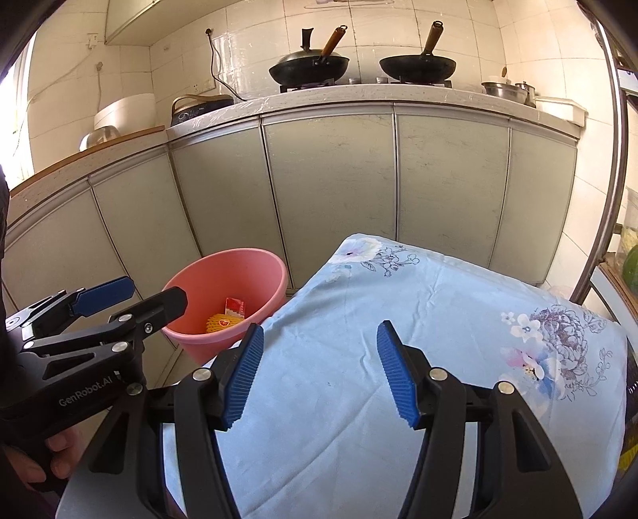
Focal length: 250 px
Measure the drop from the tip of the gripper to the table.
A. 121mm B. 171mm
A
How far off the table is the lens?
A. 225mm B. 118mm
A
